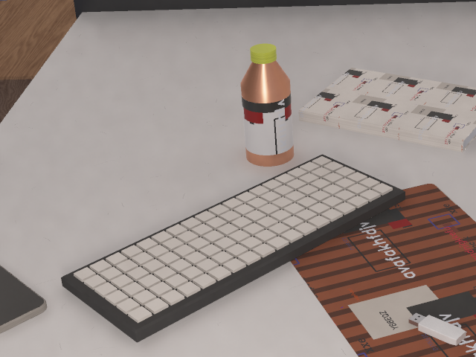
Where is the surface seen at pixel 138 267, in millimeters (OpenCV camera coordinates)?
(-98, 88, 1050)

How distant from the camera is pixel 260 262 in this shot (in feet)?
3.432

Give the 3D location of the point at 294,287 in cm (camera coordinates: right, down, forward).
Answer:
(5.5, 10.6, 103.0)

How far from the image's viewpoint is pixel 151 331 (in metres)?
0.974

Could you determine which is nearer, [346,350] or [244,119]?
[346,350]

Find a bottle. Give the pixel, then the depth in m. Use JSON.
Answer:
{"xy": [267, 109], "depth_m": 1.219}

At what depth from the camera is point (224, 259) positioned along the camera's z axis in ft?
3.445

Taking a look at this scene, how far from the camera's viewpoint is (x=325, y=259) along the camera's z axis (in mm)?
1069

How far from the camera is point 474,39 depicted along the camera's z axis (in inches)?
61.32

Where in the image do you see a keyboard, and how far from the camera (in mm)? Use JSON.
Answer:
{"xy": [228, 245], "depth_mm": 1073}

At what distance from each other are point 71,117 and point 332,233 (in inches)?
18.78

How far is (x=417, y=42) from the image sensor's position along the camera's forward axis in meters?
1.563

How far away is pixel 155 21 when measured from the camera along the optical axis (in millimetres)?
1726

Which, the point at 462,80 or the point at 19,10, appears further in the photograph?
the point at 19,10

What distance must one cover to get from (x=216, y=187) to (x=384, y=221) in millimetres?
205

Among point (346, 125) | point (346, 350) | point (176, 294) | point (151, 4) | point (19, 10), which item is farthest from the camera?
point (19, 10)

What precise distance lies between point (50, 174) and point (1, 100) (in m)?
0.637

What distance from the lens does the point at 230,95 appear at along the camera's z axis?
4.740 ft

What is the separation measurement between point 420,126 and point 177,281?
1.366 feet
